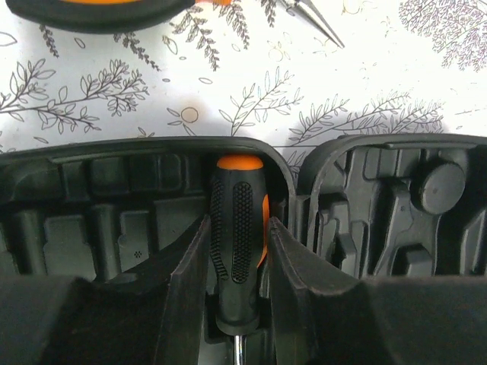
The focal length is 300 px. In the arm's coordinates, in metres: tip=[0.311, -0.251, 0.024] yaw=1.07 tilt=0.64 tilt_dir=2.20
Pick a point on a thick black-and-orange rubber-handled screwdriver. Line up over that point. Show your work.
Thick black-and-orange rubber-handled screwdriver: at (239, 211)
Where the gripper would land: (237, 223)
Offset right in the image ≈ -0.001 m
Offset up in the image ≈ 0.010 m
Image right, in the arm's axes = (cos(yaw), sin(yaw)) = (cos(1.07), sin(1.07)) = (0.480, 0.877)
Image up, in the arm's axes = (-sin(yaw), cos(yaw)) = (-0.877, 0.480)
Move = offset right × image right + offset up × image up = -0.001 × (0.480, 0.877) + 0.010 × (-0.877, 0.480) = (-0.009, 0.004) m
Goal = tip + move = (0.311, -0.251) + (-0.009, 0.004) = (0.302, -0.247) m
Length of the move = √((-0.009)² + 0.004²) = 0.010 m
Lined up before moving (within 0.02 m)? 0.010 < 0.02, so yes
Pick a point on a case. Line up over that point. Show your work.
Case: at (384, 205)
Where the gripper would land: (237, 223)
Offset right in the image ≈ 0.104 m
Offset up in the image ≈ -0.007 m (as if seen from straight overhead; perspective puts the point's pixel above the landing spot)
Image right, in the arm's axes = (cos(yaw), sin(yaw)) = (cos(1.07), sin(1.07)) = (0.480, 0.877)
Image up, in the arm's axes = (-sin(yaw), cos(yaw)) = (-0.877, 0.480)
Move = offset right × image right + offset up × image up = 0.104 × (0.480, 0.877) + (-0.007) × (-0.877, 0.480) = (0.056, 0.088) m
Goal = tip + move = (0.311, -0.251) + (0.056, 0.088) = (0.367, -0.163) m
Length of the move = √(0.056² + 0.088²) = 0.104 m
Lined up before moving (within 0.02 m)? 0.104 ≥ 0.02, so no
